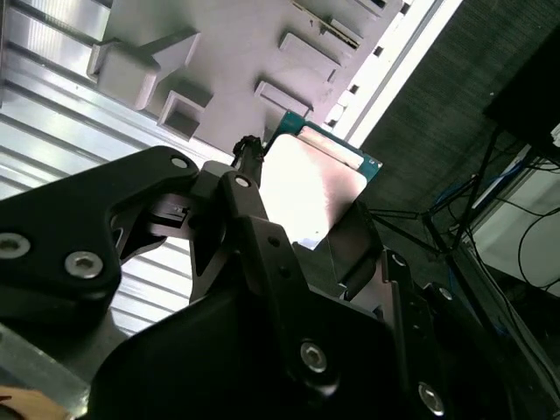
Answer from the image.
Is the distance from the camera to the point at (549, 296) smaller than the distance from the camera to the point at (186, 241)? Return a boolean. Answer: False
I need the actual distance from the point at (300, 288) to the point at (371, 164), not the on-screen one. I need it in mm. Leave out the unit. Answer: 86
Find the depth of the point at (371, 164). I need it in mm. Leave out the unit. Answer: 149
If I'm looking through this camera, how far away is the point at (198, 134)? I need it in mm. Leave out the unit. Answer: 364
